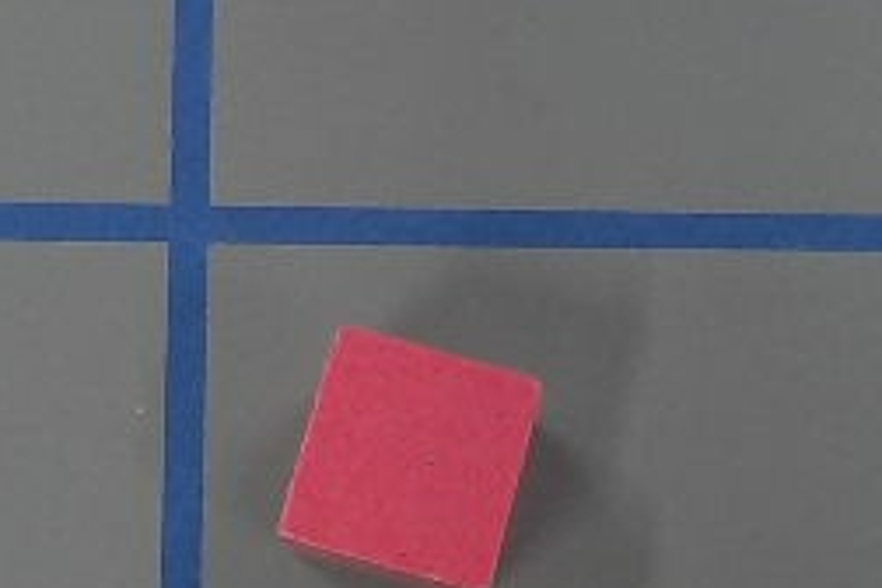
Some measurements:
The estimated width of the red block is 4.9 cm.
The red block appears at a camera distance of 36.8 cm.
